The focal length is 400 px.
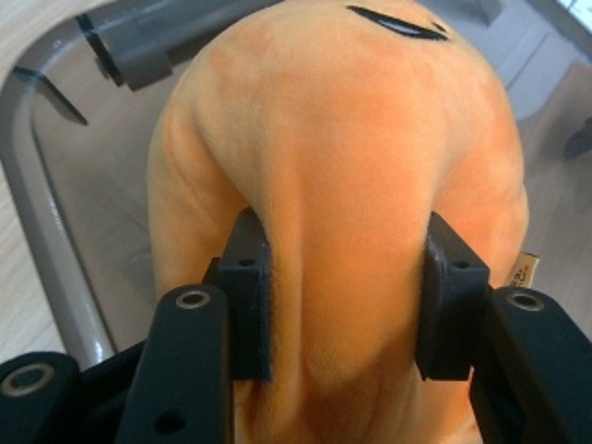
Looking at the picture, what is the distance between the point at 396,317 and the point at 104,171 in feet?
0.71

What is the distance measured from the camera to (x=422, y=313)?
8.4 cm

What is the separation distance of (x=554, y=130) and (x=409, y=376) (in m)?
0.24

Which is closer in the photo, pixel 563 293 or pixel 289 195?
pixel 289 195

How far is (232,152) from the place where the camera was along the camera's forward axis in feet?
0.30

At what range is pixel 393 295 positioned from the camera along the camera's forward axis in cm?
8.4

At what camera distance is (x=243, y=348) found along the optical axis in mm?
78

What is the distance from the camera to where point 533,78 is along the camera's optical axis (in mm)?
269

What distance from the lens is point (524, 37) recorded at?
0.28 metres

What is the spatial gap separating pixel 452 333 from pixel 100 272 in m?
0.20

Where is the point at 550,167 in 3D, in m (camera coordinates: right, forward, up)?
(0.158, 0.247, 0.034)

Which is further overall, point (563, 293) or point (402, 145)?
point (563, 293)

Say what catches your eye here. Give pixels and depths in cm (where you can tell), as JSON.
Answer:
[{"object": "container", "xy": [45, 213]}, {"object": "plush toy", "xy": [341, 139], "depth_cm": 8.3}]

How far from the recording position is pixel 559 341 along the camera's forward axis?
0.06 m

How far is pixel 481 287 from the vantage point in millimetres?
75

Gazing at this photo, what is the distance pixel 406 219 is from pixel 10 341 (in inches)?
8.89

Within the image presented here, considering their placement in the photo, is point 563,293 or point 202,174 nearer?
point 202,174

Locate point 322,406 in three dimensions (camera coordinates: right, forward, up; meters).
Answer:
(0.006, 0.088, -0.040)
